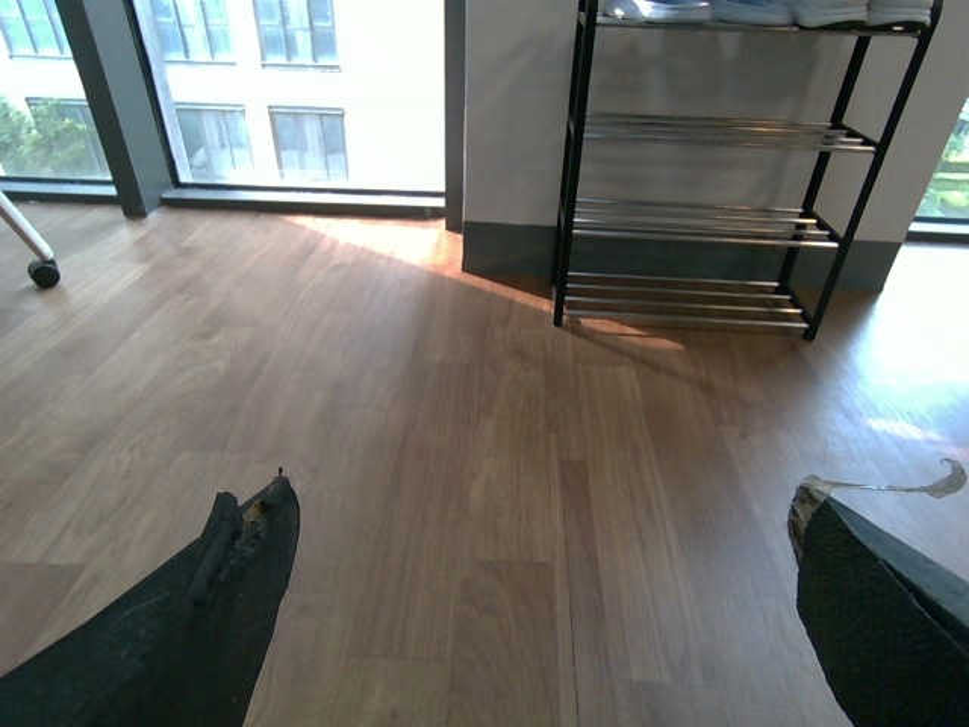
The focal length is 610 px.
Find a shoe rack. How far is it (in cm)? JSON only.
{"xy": [768, 303], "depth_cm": 124.8}
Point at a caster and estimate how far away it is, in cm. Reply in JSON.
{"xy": [41, 271], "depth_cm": 124.4}
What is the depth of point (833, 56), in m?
1.03
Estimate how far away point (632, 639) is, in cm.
61.9
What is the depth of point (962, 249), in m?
1.50
